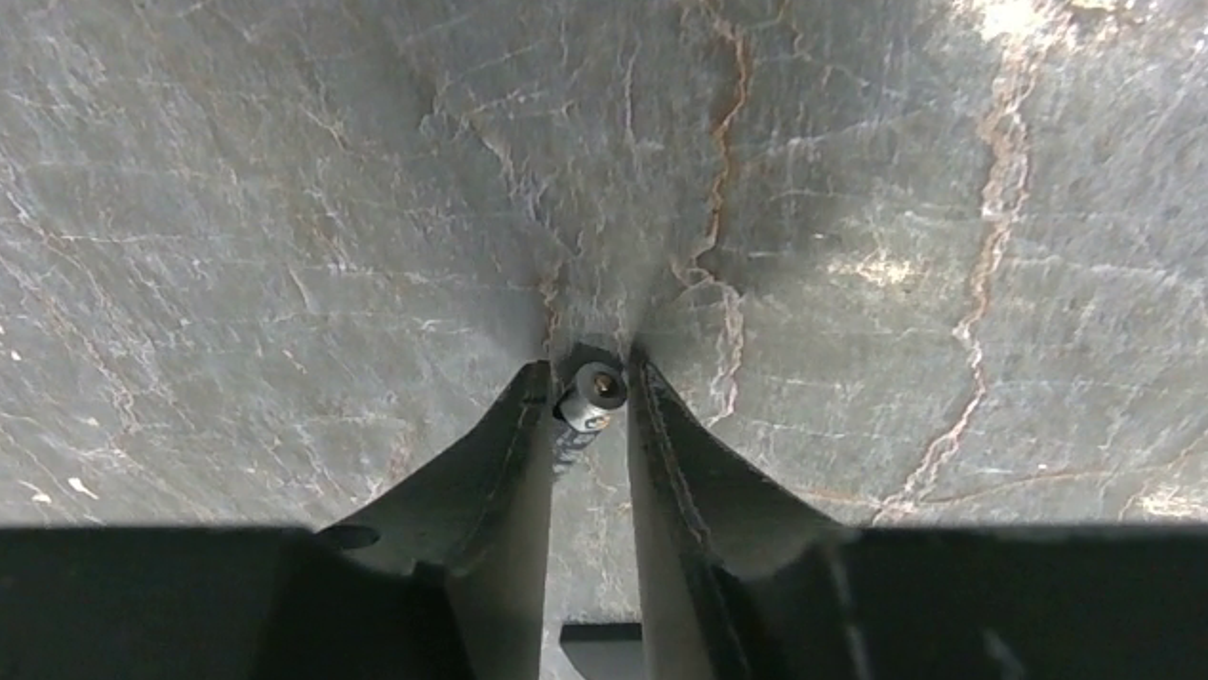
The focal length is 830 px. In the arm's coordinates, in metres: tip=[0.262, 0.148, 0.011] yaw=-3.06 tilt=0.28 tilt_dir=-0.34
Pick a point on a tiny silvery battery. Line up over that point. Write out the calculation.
Tiny silvery battery: pixel (595, 387)
Going straight down, the gripper lands at: (591, 376)
Error right in the picture ≈ 0.000 m
Error up in the picture ≈ -0.004 m
Picture right, in the arm's axes = (cos(yaw), sin(yaw)) = (cos(-3.06), sin(-3.06)) = (-0.997, -0.082)
Picture up, in the arm's axes = (-sin(yaw), cos(yaw)) = (0.082, -0.997)
Move = error right × picture right + error up × picture up = 0.000 × (-0.997, -0.082) + (-0.004) × (0.082, -0.997) = (0.000, 0.004) m
Target = tip + move = (0.262, 0.148) + (0.000, 0.004) = (0.262, 0.152) m
Distance to move = √(0.000² + 0.004²) = 0.004 m
Lined up before moving (within 0.02 m)? 0.004 < 0.02, so yes
